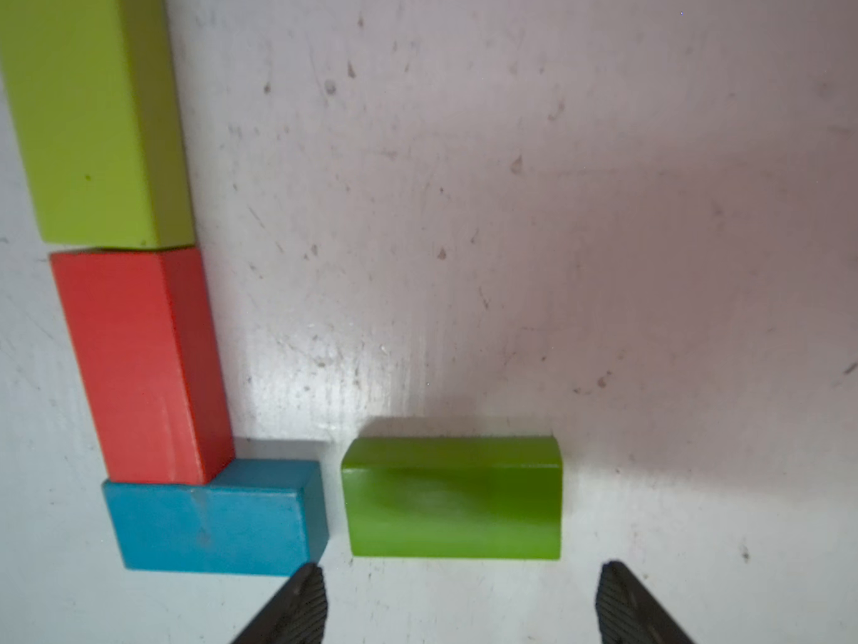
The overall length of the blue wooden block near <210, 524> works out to 6.2 centimetres.
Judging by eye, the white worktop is 10.5 centimetres from the camera.
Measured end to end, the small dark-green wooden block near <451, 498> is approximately 5.9 centimetres.
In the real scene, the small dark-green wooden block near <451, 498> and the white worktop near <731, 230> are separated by 9.7 centimetres, point to point.
